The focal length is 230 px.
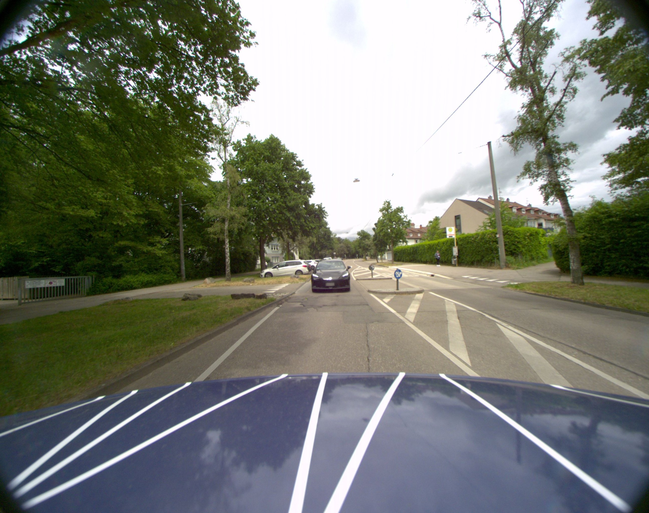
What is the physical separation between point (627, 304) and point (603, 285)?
4.74 meters

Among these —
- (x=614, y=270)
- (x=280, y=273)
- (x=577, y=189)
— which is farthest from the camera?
(x=280, y=273)

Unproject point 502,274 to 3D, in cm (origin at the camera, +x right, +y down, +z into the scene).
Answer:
(1234, 108, 1595)

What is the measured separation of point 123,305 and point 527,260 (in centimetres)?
2433

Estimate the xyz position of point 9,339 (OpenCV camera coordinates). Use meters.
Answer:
(-7.69, 1.95, 5.55)

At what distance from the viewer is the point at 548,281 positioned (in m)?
12.0

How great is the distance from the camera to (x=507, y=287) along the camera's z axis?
1152 cm

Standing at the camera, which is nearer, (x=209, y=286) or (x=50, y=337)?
(x=50, y=337)

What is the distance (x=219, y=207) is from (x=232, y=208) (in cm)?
307

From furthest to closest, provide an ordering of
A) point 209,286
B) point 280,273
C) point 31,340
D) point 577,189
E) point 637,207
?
point 280,273 > point 209,286 > point 637,207 > point 577,189 > point 31,340

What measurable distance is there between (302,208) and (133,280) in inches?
564

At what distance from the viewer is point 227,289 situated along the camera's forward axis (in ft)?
46.6

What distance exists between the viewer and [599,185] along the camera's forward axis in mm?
10246

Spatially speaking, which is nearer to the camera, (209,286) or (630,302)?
(630,302)

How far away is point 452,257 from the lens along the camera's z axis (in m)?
23.6

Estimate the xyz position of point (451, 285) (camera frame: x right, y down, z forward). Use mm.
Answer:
(7623, 1616, 13772)

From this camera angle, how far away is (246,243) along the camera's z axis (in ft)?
101

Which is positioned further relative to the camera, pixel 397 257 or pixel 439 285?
pixel 397 257

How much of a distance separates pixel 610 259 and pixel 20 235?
101 feet

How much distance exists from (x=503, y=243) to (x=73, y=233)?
99.2 ft

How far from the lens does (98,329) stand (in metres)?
5.86

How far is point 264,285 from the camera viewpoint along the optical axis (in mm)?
15210

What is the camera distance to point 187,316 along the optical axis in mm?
6602
